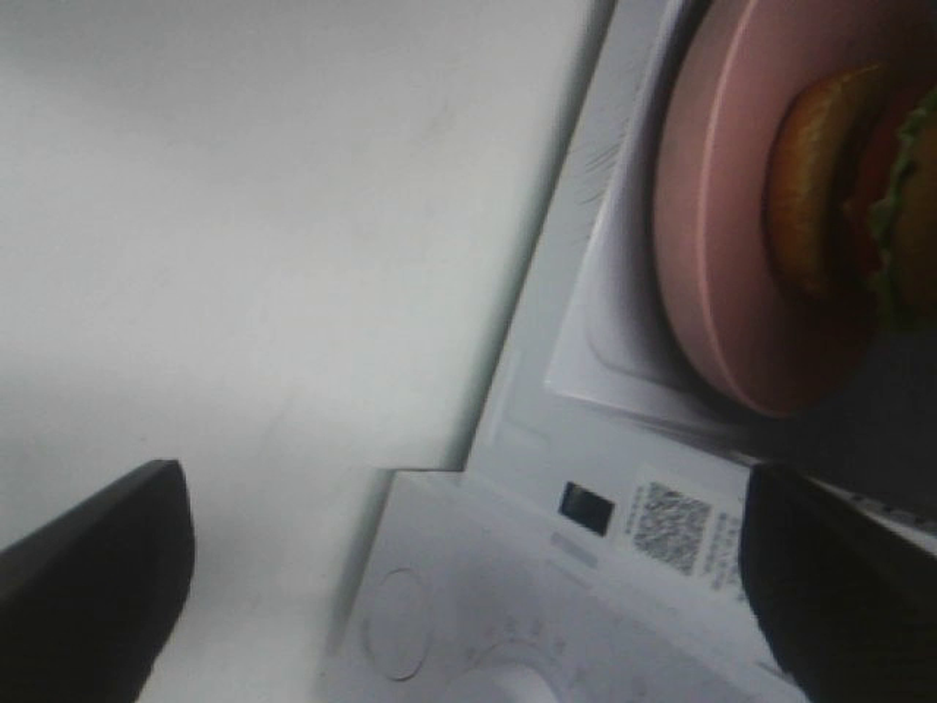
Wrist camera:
### If the round button at pixel [398, 621] and the burger at pixel [851, 198] were packed in a box in reverse order from how the photo shows them, which side would the round button at pixel [398, 621] be on, right or left?
Right

### If the burger at pixel [851, 198] is going to bump into the round button at pixel [398, 621] by moving sideways, it has to move which way in the picture, left or right?
Left

### If this photo were rotated 180 degrees, which side would the pink plate at pixel [769, 352] be on, right or left?
Left

### A caption banner slides in from one edge of the photo. From which edge, top or bottom, must it come to cover the round button at pixel [398, 621] before the burger at pixel [851, 198]?
Bottom

